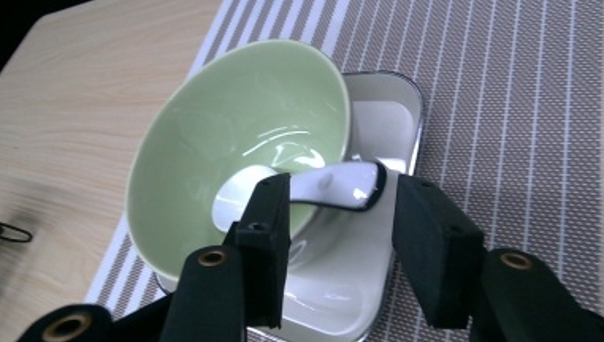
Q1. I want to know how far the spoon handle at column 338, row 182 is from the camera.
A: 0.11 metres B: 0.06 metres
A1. A: 0.11 metres

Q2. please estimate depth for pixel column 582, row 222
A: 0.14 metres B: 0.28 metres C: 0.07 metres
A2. A: 0.14 metres

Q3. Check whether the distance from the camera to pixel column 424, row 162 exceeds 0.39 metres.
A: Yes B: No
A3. B: No

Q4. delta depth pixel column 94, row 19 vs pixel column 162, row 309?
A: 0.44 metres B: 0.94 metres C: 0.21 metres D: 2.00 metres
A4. A: 0.44 metres

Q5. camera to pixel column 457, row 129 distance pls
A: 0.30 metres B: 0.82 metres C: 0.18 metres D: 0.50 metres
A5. C: 0.18 metres

